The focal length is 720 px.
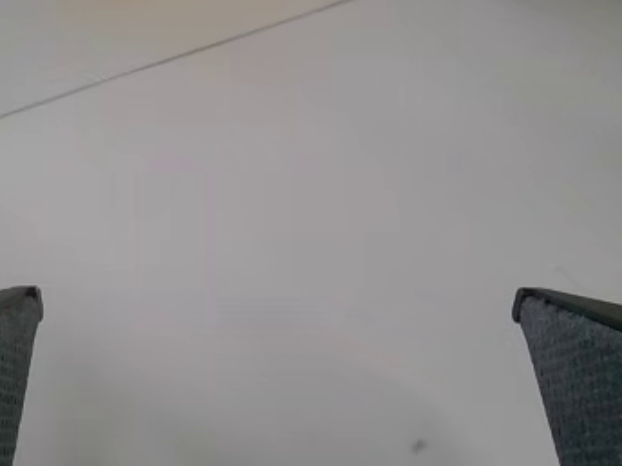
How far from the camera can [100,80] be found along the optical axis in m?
0.27

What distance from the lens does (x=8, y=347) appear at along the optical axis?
0.09 meters

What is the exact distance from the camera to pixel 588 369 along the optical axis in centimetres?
9.0

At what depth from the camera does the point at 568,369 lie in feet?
0.31

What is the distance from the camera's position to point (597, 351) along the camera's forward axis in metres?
0.09

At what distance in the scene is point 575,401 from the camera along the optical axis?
3.65 inches

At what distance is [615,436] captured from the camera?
8.3 centimetres
